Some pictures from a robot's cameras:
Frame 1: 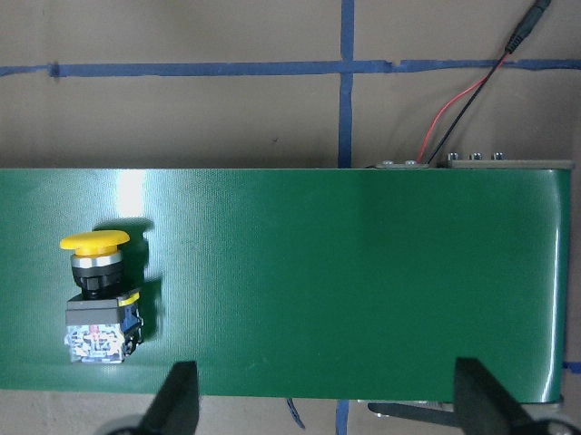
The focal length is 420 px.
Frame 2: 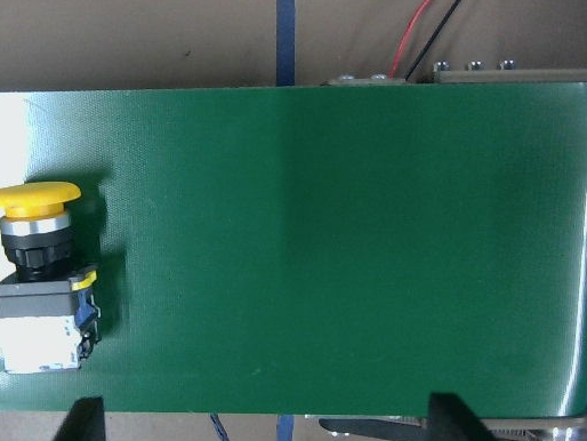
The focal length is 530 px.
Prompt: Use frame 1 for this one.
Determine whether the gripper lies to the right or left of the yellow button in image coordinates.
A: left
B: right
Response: B: right

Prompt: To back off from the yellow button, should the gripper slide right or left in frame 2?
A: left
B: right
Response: B: right

